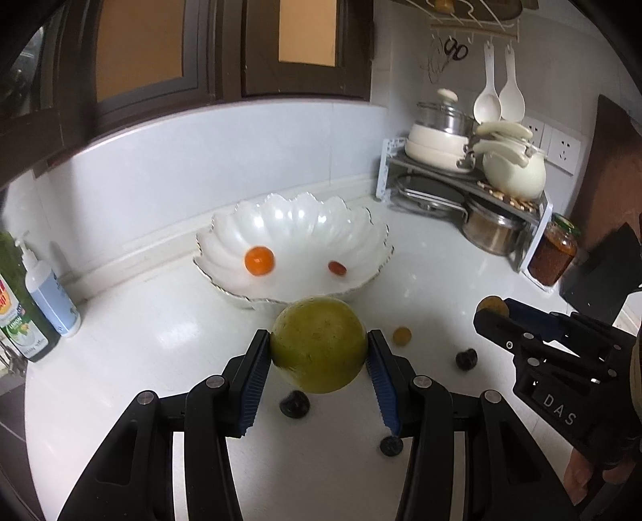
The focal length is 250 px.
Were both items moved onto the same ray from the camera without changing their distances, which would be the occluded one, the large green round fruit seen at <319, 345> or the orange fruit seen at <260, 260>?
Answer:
the orange fruit
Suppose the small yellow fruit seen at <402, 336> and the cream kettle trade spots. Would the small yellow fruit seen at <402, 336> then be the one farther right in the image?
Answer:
yes
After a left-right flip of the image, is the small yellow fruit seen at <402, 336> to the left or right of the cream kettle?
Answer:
right
